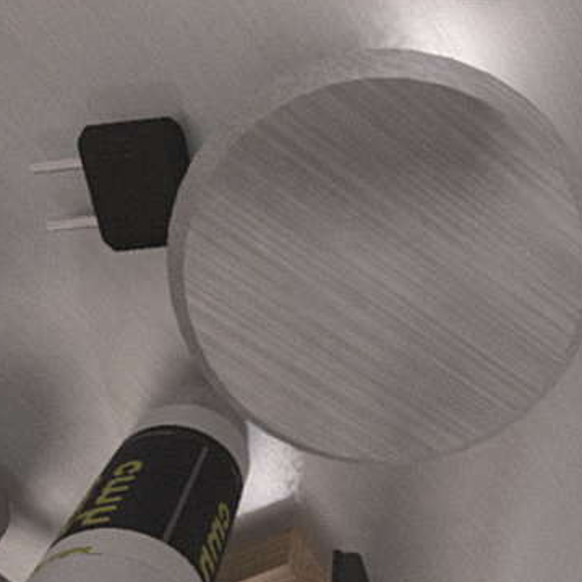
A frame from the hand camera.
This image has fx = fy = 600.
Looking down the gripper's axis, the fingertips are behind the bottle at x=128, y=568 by 1.7 inches.
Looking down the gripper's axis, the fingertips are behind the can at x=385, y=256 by 0.6 inches.
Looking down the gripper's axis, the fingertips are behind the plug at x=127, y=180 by 4.3 inches.
